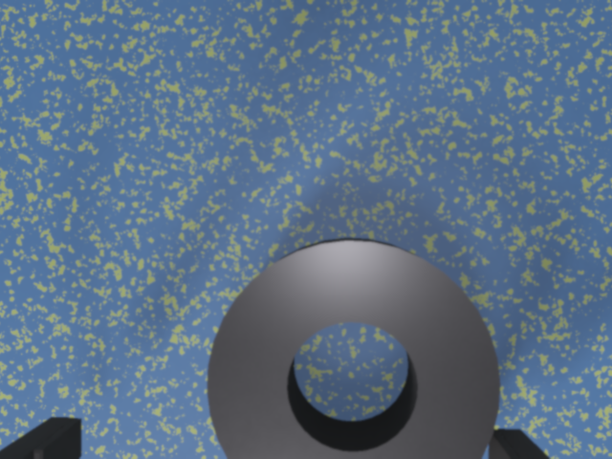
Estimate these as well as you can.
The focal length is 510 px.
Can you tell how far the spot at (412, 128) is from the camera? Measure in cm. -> ~14.0 cm
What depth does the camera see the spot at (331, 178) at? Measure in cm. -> ~14.2 cm
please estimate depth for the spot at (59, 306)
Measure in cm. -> ~14.9 cm
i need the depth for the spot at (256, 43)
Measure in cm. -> ~14.3 cm
